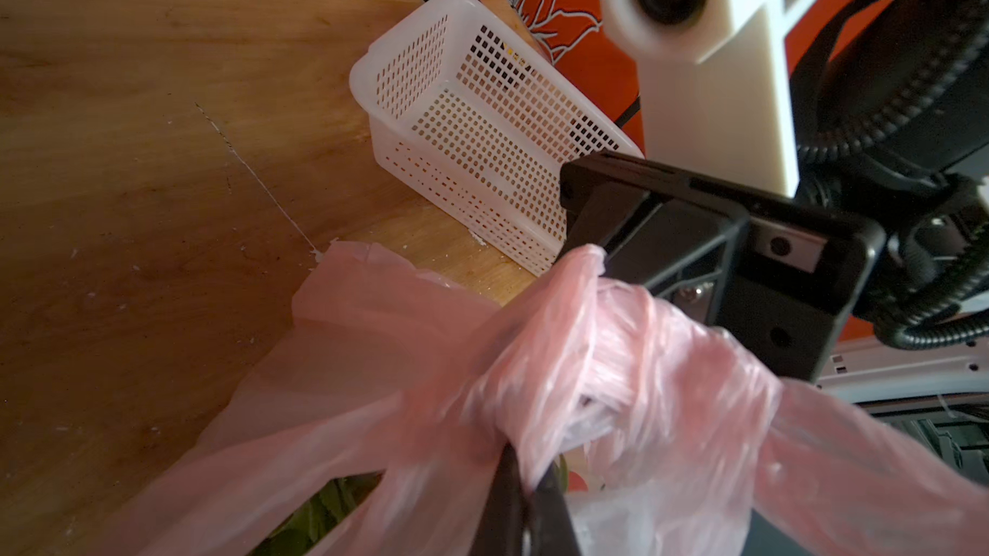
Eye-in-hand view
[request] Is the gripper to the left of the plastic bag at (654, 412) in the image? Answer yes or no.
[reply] Yes
